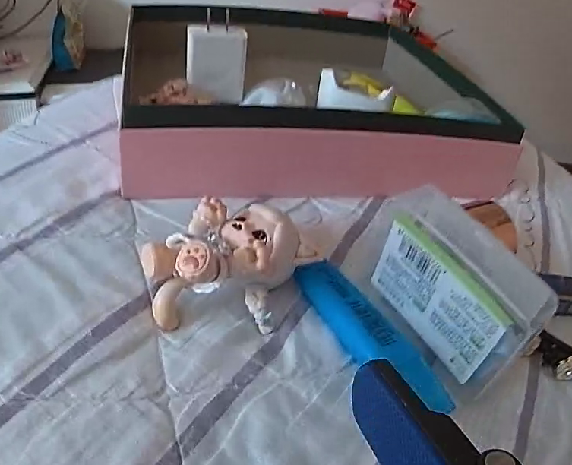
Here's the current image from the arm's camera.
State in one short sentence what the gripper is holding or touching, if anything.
The dark blue jaw at the bottom edge overlaps the bright blue packet in view, but it's unclear whether it's touching it.
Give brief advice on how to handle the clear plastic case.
Grip its sides gently, without squeezing hard
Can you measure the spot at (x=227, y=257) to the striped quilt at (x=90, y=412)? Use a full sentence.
The distance of the spot at (x=227, y=257) from the striped quilt at (x=90, y=412) is about 84mm.
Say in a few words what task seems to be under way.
Tidying small items into a box
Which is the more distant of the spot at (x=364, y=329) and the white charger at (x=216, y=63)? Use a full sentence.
In this photo, of the spot at (x=364, y=329) and the white charger at (x=216, y=63), the more distant one is the white charger.
